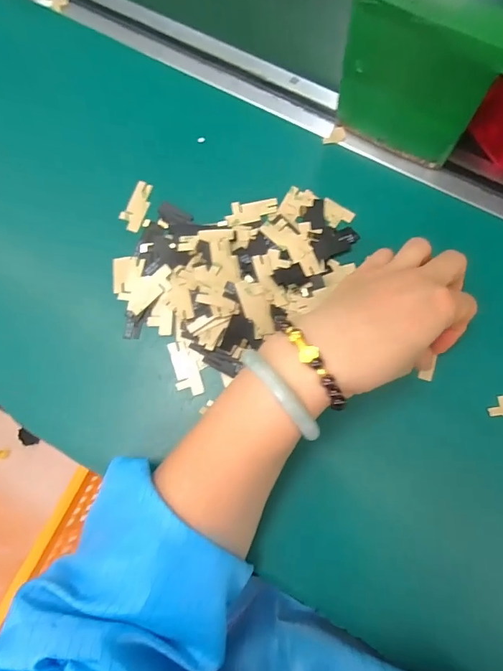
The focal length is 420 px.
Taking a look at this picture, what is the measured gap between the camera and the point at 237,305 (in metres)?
0.299

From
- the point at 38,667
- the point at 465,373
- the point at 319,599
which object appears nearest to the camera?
the point at 38,667

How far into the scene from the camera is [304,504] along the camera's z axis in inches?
10.90

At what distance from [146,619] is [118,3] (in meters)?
0.465

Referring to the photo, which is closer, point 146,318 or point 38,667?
point 38,667

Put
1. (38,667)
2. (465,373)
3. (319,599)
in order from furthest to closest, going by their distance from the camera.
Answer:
(465,373)
(319,599)
(38,667)

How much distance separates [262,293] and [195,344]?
0.060m

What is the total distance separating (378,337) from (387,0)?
0.605 ft

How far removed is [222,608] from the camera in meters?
0.223

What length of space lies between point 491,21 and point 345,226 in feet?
0.450

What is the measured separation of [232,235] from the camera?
1.036 feet

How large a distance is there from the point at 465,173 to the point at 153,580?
34.3 centimetres

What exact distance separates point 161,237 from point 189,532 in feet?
0.689

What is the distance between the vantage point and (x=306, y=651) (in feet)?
0.884

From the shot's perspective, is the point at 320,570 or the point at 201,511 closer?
the point at 201,511

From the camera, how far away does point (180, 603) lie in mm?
215

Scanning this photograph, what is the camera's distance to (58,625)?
0.210 m

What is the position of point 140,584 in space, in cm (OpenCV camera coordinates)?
(-5.7, 12.7, 21.4)

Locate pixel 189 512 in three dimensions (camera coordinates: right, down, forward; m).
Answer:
(-0.033, 0.094, 0.222)

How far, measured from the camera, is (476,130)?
1.043ft

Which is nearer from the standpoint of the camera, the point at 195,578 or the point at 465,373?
the point at 195,578

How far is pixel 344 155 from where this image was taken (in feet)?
1.090

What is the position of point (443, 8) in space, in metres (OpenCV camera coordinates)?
(0.103, -0.175, 0.230)
